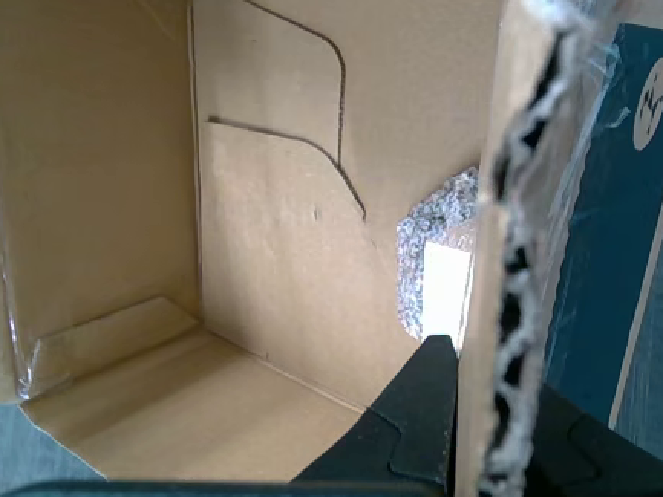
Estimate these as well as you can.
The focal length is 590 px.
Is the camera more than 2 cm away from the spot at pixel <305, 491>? yes
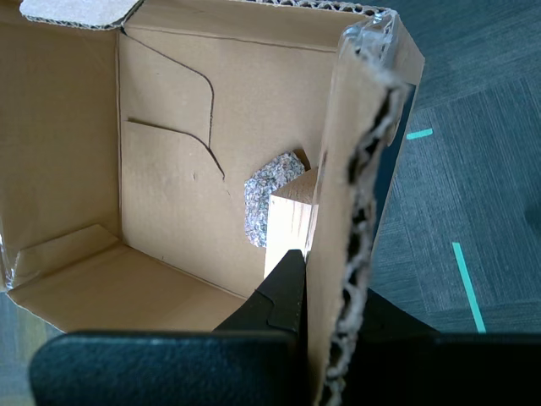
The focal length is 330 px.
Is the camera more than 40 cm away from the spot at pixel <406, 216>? no
